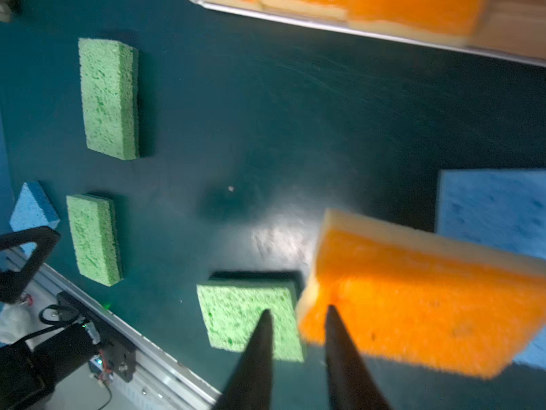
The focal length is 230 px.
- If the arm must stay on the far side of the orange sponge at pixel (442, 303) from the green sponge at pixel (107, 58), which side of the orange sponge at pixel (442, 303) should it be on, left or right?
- right
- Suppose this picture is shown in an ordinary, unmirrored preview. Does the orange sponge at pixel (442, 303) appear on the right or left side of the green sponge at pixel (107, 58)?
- right
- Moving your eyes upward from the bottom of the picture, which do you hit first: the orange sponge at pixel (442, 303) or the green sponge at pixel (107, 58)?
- the orange sponge
